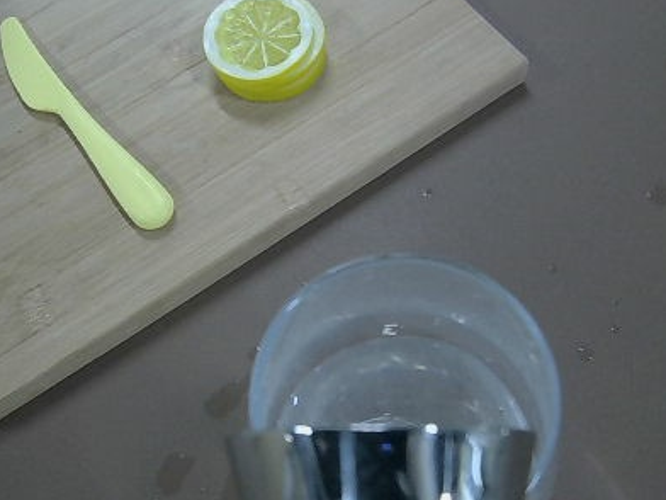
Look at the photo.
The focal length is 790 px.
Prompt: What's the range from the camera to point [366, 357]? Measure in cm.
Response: approx. 18.5 centimeters

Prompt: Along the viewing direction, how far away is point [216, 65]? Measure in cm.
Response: approx. 40.6 centimeters

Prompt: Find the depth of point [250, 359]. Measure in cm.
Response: approx. 37.3 centimeters

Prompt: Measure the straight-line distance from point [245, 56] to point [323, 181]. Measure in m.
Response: approx. 0.076 meters

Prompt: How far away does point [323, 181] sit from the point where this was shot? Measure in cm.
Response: approx. 39.5 centimeters

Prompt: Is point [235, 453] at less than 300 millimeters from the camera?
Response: yep

